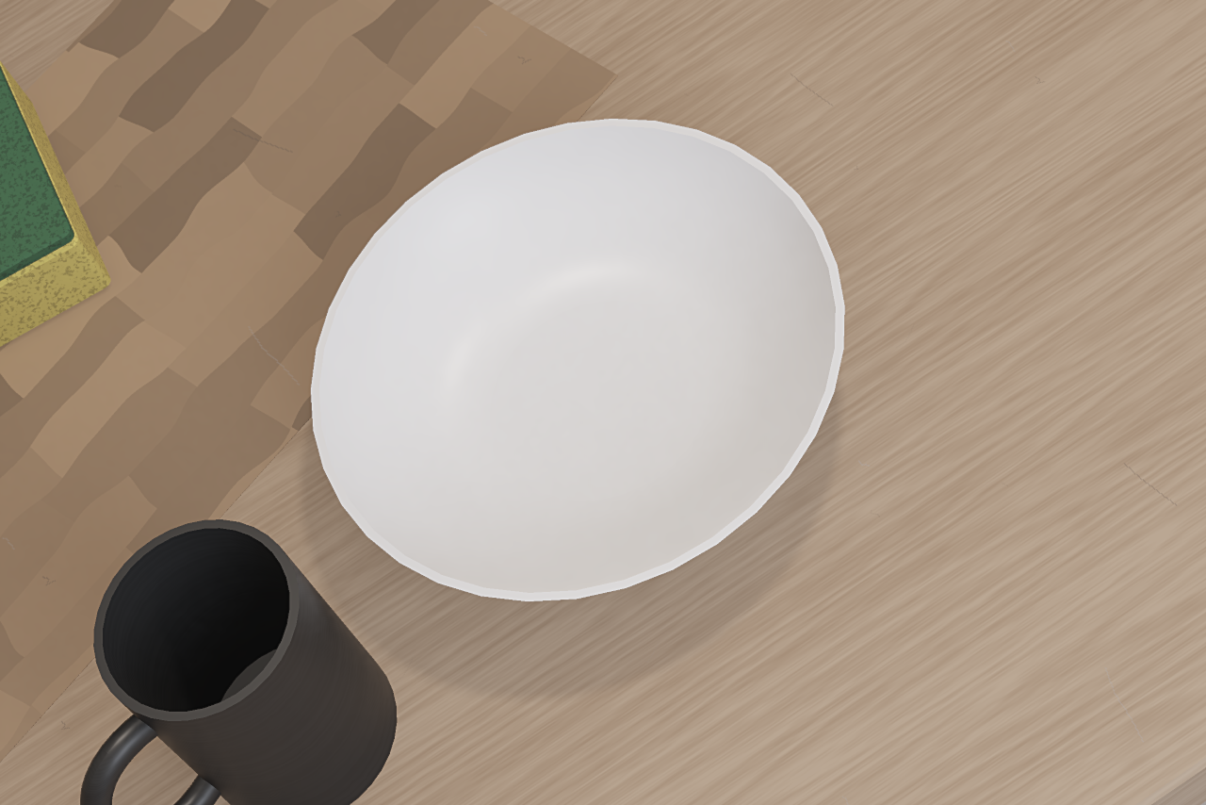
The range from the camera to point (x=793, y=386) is 888 mm.
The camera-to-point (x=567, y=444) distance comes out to 916 mm.
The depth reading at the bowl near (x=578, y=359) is 932 mm.
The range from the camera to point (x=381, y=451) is 915 mm.
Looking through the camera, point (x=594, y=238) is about 947 mm away.
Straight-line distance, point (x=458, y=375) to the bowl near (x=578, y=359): 43 mm.
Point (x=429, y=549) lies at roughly 884 mm from the camera.
